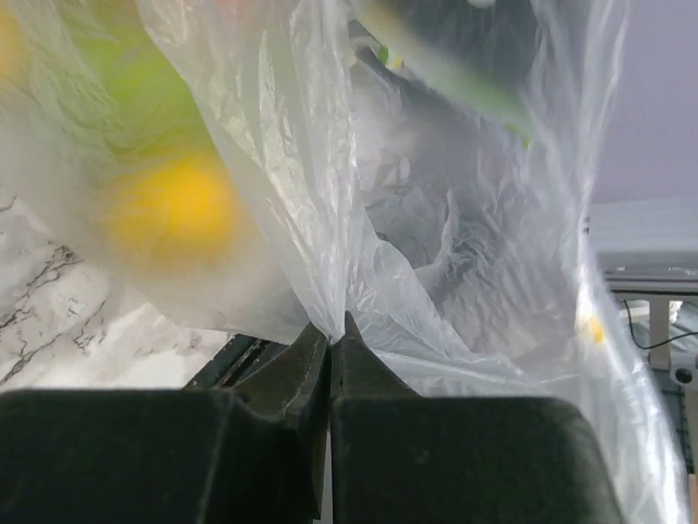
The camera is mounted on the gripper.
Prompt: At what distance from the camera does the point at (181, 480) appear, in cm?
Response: 2.9

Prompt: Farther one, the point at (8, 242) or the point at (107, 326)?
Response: point at (107, 326)

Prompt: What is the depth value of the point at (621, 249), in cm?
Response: 67.1

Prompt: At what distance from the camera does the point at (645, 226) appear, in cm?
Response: 64.3

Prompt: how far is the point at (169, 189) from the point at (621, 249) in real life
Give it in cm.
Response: 68.5

